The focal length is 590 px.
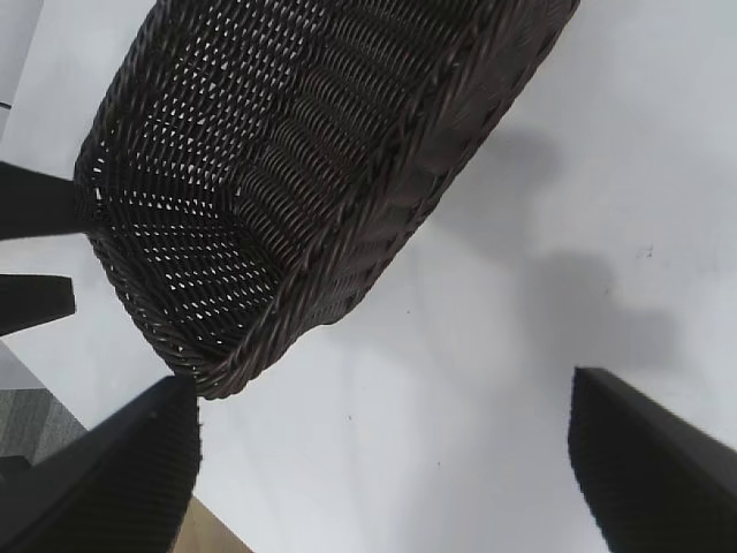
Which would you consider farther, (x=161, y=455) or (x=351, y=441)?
(x=351, y=441)

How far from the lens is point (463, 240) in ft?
0.956

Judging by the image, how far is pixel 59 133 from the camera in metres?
0.506

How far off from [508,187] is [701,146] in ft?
0.267

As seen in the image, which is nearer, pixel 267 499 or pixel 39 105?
pixel 267 499

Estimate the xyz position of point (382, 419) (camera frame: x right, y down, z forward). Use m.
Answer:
(0.005, 0.079, 0.299)

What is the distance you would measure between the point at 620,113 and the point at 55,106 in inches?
18.36

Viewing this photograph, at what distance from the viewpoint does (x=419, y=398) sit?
290 mm

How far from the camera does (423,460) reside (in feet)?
0.929

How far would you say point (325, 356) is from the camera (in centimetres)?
32.5

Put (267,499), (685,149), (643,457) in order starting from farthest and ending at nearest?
1. (267,499)
2. (685,149)
3. (643,457)

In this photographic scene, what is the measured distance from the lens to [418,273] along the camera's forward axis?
0.988 feet

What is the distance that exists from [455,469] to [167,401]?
0.196 meters

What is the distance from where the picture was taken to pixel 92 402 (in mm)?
444

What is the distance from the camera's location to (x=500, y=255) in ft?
0.918

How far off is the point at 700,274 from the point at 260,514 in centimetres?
25.7

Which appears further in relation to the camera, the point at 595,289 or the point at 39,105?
the point at 39,105

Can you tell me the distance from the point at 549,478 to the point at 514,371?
0.152 feet

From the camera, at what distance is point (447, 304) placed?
29.0 centimetres

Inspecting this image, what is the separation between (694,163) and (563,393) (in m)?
0.108

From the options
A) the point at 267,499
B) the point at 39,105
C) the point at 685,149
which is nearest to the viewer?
the point at 685,149

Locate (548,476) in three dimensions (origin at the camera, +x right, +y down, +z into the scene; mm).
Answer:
(74, 89, 250)

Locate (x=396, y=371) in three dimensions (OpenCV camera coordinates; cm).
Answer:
(1.2, 5.5, 29.9)
